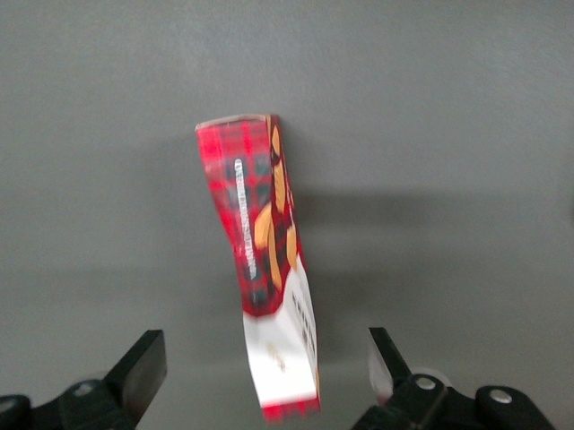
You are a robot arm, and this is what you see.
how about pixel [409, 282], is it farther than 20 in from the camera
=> No.
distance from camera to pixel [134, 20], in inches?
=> 10.5 in.
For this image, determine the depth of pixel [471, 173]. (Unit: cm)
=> 30.0 cm.
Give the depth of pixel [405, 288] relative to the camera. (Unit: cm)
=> 32.7 cm.
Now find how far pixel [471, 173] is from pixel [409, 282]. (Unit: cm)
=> 11.2 cm.
